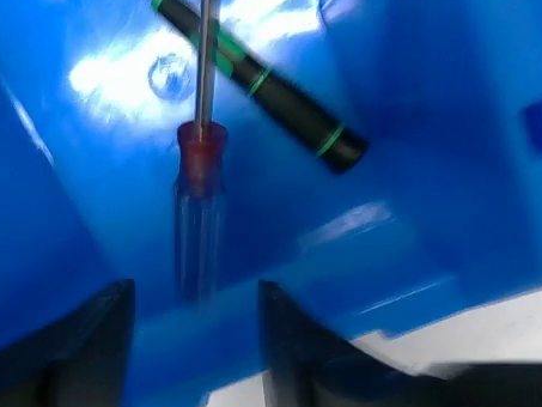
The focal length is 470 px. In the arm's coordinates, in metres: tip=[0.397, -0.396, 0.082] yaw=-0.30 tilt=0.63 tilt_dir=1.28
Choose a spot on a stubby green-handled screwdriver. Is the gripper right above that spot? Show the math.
Stubby green-handled screwdriver: pixel (285, 102)
Spot straight below the gripper: (201, 241)
Offset right in the picture ≈ 0.033 m
Offset up in the picture ≈ 0.058 m
Picture right, in the arm's axes = (cos(yaw), sin(yaw)) = (cos(-0.30), sin(-0.30)) = (0.955, -0.296)
Picture up, in the arm's axes = (-sin(yaw), cos(yaw)) = (0.296, 0.955)
Move = offset right × picture right + offset up × picture up = 0.033 × (0.955, -0.296) + 0.058 × (0.296, 0.955) = (0.049, 0.046) m
New position = tip + move = (0.397, -0.396) + (0.049, 0.046) = (0.446, -0.350) m
Length of the move = √(0.049² + 0.046²) = 0.067 m
Lined up (within 0.02 m)? 0.067 ≥ 0.02, so no
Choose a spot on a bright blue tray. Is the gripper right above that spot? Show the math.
Bright blue tray: pixel (8, 114)
Spot straight below the gripper: (201, 241)
Offset right in the picture ≈ -0.075 m
Offset up in the picture ≈ 0.055 m
Picture right, in the arm's axes = (cos(yaw), sin(yaw)) = (cos(-0.30), sin(-0.30)) = (0.955, -0.296)
Picture up, in the arm's axes = (-sin(yaw), cos(yaw)) = (0.296, 0.955)
Move = offset right × picture right + offset up × picture up = -0.075 × (0.955, -0.296) + 0.055 × (0.296, 0.955) = (-0.055, 0.075) m
New position = tip + move = (0.397, -0.396) + (-0.055, 0.075) = (0.342, -0.321) m
Length of the move = √((-0.055)² + 0.075²) = 0.093 m
Lined up (within 0.02 m)? 0.093 ≥ 0.02, so no
